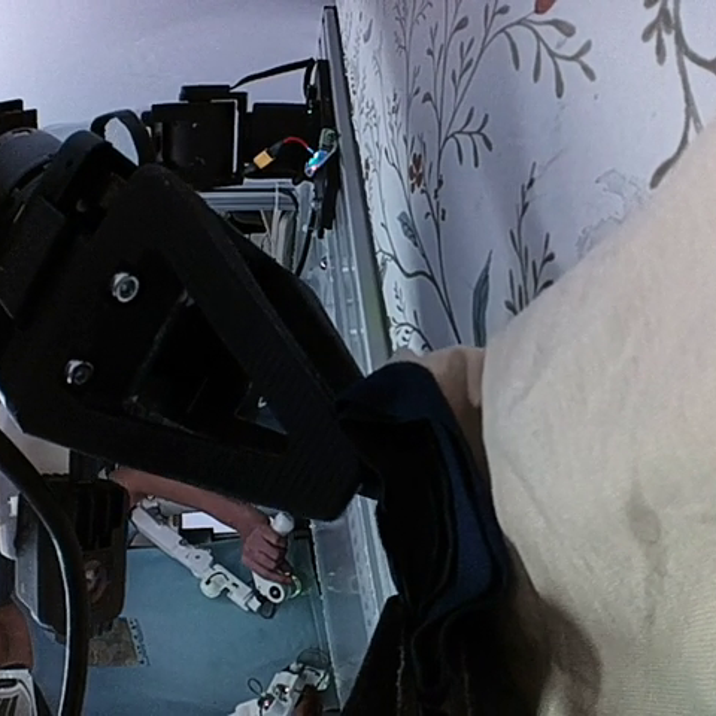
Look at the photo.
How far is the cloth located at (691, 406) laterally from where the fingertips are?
The left-right offset of the cloth located at (691, 406) with respect to the end effector is 2.9cm to the right.
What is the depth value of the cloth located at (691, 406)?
Looking through the camera, the cloth located at (691, 406) is about 5.2cm away.
